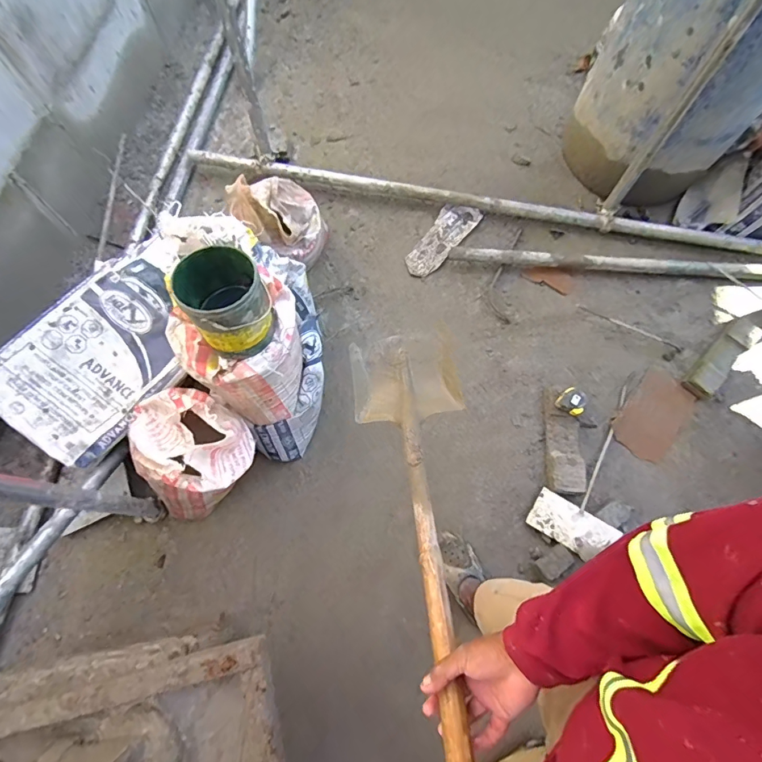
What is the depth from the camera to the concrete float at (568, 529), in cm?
134.2
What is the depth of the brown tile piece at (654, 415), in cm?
149.9
